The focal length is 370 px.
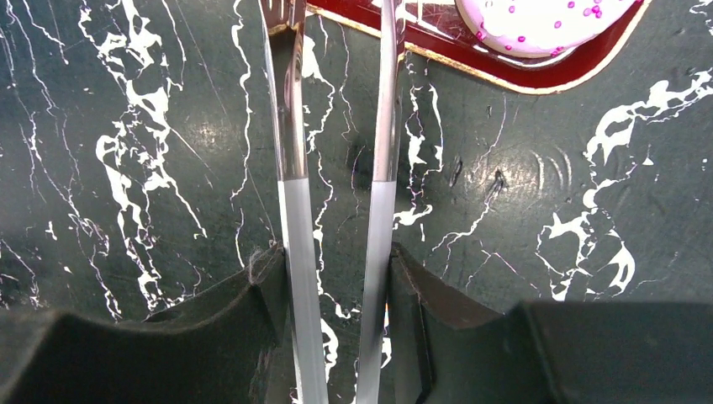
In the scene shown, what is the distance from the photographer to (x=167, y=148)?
0.225m

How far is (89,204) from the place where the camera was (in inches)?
10.12

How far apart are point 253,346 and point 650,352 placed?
0.245 feet

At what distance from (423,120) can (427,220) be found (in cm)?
5.6

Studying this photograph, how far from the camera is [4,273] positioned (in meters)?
0.309

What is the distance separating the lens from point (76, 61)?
215 mm

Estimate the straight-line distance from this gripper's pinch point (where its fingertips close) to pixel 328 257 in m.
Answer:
0.083

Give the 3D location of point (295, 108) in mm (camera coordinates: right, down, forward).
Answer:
(-20, -32, 119)

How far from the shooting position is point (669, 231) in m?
0.180

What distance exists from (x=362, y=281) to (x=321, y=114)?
106mm

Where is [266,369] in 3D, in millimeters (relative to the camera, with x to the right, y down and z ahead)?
(-24, 44, 96)

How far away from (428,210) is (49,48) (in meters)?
0.243

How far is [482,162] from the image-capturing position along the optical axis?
187 millimetres

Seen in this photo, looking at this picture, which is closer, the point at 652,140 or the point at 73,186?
the point at 652,140

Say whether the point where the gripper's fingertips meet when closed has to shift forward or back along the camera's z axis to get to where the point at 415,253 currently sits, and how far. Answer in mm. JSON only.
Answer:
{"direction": "forward", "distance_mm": 67}

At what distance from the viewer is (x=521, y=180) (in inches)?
7.34

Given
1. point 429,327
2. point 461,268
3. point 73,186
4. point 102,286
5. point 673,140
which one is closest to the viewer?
point 429,327

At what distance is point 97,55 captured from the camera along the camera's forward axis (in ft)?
0.689

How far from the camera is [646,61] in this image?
15.6 cm

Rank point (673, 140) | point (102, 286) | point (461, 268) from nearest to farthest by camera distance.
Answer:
1. point (673, 140)
2. point (461, 268)
3. point (102, 286)

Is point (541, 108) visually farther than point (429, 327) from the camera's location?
Yes

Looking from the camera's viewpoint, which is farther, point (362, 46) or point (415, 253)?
point (415, 253)

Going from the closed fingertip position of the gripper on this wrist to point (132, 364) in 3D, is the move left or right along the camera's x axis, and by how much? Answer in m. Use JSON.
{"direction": "left", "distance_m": 0.020}

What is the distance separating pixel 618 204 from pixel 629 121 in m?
0.041

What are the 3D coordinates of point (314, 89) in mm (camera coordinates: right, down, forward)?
(-23, -61, 191)

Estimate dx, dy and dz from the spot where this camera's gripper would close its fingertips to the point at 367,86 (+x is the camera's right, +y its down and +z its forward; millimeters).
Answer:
(13, -78, 35)

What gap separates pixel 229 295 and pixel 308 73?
0.136m
